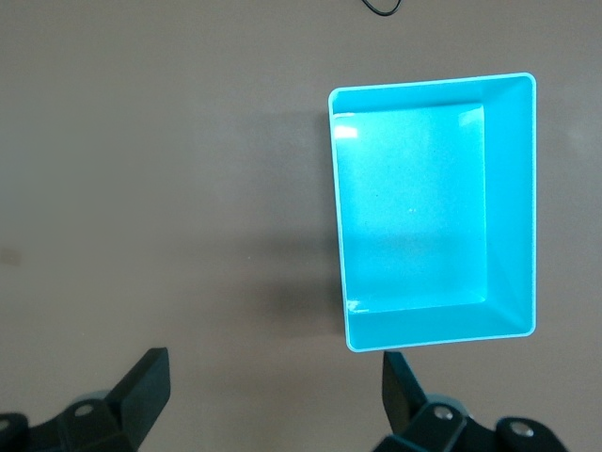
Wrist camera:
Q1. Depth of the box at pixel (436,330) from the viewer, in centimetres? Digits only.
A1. 48.9

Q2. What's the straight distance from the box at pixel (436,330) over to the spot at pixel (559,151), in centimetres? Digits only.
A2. 32.0

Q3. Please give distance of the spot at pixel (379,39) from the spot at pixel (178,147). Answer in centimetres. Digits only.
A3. 32.2

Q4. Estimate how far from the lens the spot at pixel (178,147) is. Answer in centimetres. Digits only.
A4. 51.9

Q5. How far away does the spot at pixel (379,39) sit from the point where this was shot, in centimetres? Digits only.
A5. 50.4

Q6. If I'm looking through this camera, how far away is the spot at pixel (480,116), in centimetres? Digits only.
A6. 51.9

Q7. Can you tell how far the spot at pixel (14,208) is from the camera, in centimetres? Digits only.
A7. 52.6

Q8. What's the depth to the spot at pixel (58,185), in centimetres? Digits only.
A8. 52.3

